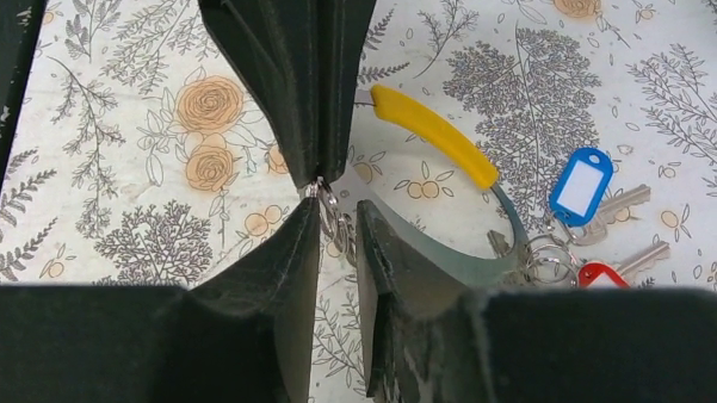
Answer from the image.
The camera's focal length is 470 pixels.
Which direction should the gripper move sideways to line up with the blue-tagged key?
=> Right.
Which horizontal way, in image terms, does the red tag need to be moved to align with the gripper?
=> Left.
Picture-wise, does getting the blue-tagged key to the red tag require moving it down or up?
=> Down.
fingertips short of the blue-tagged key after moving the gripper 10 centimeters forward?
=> No.
